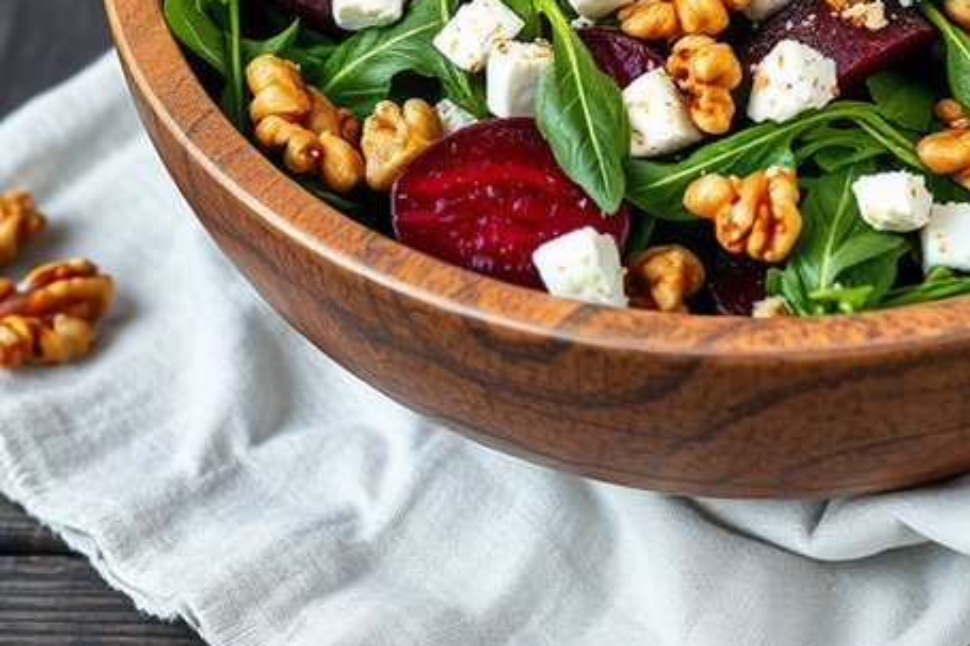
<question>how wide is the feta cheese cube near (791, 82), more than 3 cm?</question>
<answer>no</answer>
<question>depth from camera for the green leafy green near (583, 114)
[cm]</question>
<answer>It's 76 cm away.</answer>
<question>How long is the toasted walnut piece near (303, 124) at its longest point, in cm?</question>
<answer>Roughly 4 cm.</answer>
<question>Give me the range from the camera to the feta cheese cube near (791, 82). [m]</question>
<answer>It's roughly 0.76 m from the lens.</answer>
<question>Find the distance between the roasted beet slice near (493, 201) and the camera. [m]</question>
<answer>0.76 m.</answer>
